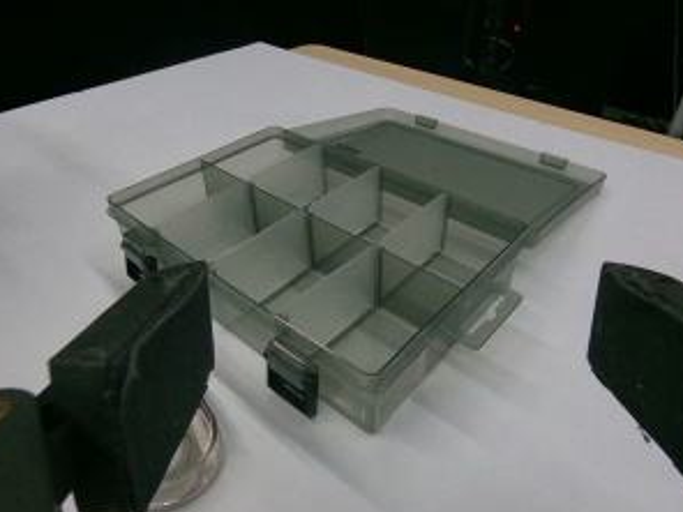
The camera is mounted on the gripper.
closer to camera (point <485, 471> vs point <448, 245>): Point <485, 471>
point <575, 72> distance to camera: 1.743m
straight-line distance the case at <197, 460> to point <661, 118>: 1.929m
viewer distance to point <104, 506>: 0.066m
